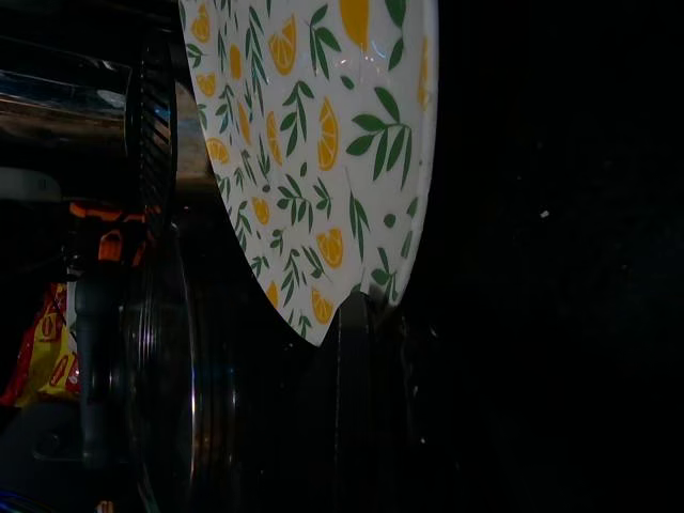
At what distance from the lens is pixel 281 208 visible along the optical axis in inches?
6.68

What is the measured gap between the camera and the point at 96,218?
0.494 m

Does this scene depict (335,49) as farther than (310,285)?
No

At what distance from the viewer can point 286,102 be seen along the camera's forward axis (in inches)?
5.83

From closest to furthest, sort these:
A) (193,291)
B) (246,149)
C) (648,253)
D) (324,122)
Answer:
(648,253) < (324,122) < (246,149) < (193,291)

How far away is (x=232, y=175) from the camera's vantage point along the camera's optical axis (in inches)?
8.39

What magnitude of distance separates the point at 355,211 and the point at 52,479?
1.755 ft

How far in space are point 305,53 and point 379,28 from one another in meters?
0.042

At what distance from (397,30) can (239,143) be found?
12.7cm

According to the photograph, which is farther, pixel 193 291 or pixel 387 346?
pixel 193 291

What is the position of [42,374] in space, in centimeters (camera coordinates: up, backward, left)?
(-15.7, -55.3, 38.6)

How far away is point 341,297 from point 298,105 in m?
0.063

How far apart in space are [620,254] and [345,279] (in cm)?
7.1

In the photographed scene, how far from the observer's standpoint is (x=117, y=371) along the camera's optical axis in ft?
1.437

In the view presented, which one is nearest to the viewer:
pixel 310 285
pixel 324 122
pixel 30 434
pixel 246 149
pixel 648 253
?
pixel 648 253

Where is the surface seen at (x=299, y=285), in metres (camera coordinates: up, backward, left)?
(-0.012, -0.161, 0.016)

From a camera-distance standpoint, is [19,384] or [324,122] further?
[19,384]

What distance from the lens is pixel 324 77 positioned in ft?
0.395

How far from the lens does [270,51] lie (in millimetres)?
150

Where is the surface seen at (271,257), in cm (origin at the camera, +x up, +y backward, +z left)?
(-0.2, -18.4, 3.0)

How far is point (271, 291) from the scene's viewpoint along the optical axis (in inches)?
7.24

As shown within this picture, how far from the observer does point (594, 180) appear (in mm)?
78
